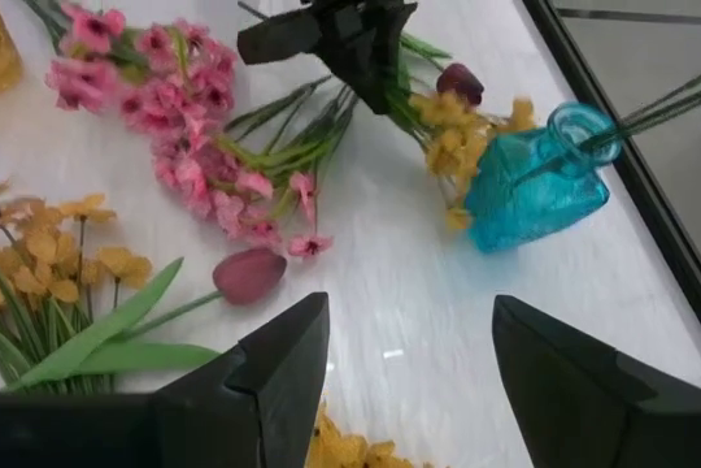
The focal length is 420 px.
Where in the image can you see any blossoms?
(457, 130)

